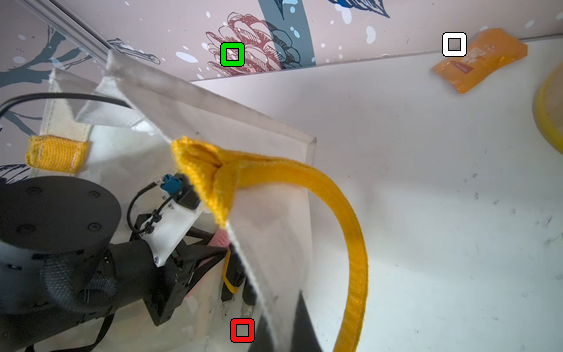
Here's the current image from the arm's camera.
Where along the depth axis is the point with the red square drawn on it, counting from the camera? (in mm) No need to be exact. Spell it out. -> Two hundred eighty-nine millimetres
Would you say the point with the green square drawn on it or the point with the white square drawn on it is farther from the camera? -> The point with the green square drawn on it
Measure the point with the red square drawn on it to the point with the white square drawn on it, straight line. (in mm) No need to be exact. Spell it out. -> Five hundred fifty-six millimetres
